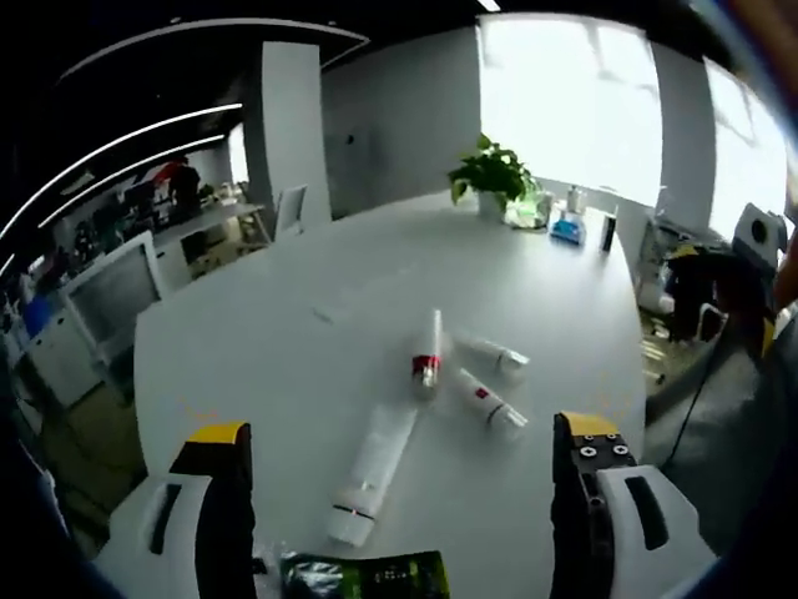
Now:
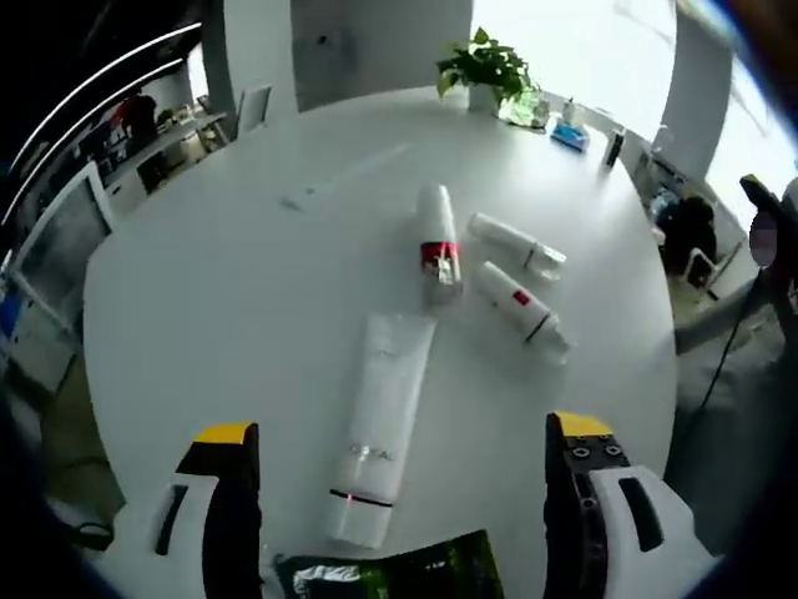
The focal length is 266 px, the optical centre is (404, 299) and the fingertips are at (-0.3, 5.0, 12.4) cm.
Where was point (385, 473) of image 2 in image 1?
[370, 497]
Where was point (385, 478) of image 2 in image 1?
[370, 500]
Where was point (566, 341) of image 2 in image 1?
[516, 423]
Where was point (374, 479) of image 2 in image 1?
[363, 500]
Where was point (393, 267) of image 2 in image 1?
[391, 373]
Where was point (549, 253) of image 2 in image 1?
[514, 357]
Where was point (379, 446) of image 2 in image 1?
[370, 482]
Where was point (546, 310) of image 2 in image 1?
[501, 401]
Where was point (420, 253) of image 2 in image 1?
[412, 364]
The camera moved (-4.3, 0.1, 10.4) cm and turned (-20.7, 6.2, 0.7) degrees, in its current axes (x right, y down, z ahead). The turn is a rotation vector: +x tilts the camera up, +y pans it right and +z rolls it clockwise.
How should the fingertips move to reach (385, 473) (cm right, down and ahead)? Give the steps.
In image 1: (370, 497)
Lens distortion: too large to triangulate
Estimated depth ≈ 14.0 cm
Right of the camera ≈ -1.1 cm
Down from the camera ≈ 10.9 cm
From the fingertips = (right, down, depth) − fingertips = (-1.1, 10.9, 14.0) − (-0.3, 5.0, 12.4) = (-0.8, 5.9, 1.6) cm
Between the fingers? no
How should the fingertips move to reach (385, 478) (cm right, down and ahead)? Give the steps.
In image 1: (370, 500)
Lens distortion: too large to triangulate
Estimated depth ≈ 13.7 cm
Right of the camera ≈ -1.1 cm
Down from the camera ≈ 11.1 cm
From the fingertips = (right, down, depth) − fingertips = (-1.1, 11.1, 13.7) − (-0.3, 5.0, 12.4) = (-0.8, 6.1, 1.3) cm
Between the fingers? no
